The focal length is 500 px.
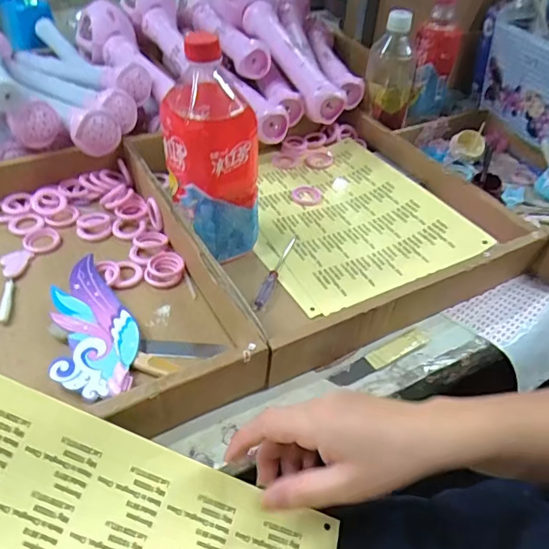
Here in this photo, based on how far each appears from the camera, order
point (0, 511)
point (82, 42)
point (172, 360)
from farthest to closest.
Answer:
point (82, 42)
point (172, 360)
point (0, 511)

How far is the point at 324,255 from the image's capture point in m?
0.556

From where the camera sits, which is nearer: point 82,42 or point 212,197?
point 212,197

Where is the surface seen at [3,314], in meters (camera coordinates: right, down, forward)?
(-0.249, 0.037, 0.456)

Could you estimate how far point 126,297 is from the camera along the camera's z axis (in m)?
0.485

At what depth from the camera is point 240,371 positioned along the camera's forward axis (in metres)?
0.393

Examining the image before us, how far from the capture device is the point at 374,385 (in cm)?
44.3

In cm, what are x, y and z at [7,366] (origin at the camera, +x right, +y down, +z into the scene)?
(-22.7, 7.8, 42.2)

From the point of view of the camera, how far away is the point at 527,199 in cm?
66.4

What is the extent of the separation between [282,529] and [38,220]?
41.6 centimetres

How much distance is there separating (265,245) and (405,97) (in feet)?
1.059

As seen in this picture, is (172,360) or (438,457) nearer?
(438,457)

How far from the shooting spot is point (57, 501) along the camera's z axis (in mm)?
317

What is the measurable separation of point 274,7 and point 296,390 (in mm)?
627

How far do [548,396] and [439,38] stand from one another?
537 millimetres

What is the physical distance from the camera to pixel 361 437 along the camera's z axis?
12.27 inches

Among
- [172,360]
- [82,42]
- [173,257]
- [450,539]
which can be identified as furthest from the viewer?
[82,42]

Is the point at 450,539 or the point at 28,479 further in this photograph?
the point at 450,539

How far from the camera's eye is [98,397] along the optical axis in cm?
39.9

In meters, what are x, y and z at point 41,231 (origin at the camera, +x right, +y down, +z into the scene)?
(-0.256, -0.047, 0.546)

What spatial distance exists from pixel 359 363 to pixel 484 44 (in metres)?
0.603

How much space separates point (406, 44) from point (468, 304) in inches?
15.92

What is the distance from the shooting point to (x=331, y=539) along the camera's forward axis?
0.353 meters
